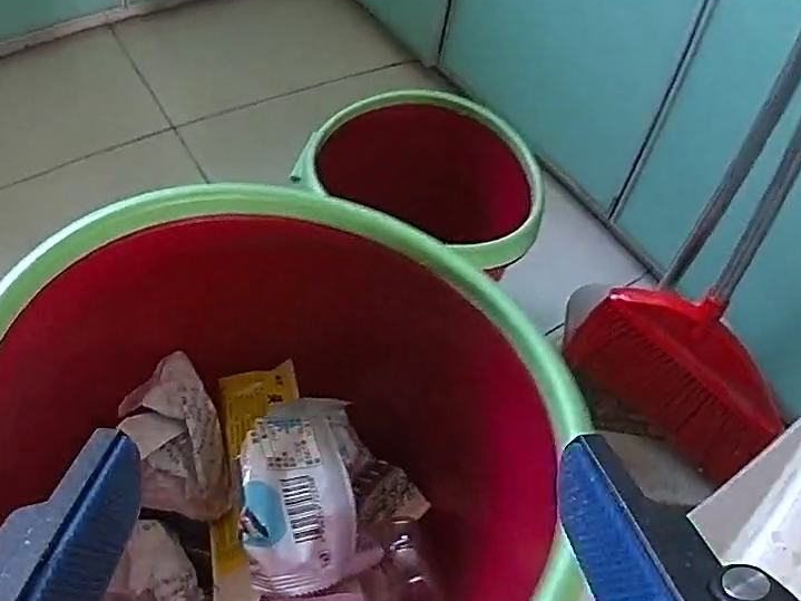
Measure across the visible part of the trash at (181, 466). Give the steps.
Real span ≈ 7.8 cm
Edges: (152, 374), (198, 519)
Span in the image = √((198 - 152)² + (519 - 374)²) = 152 px
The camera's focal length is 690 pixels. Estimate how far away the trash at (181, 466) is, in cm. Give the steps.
Depth = focal length × real span / span in the image = 690 × 7.8 / 152 = 35.4 cm
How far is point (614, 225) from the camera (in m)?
0.954
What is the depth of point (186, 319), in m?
0.343
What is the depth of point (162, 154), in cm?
103.5
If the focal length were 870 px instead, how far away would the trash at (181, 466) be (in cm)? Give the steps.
Depth = focal length × real span / span in the image = 870 × 7.8 / 152 = 44.6 cm
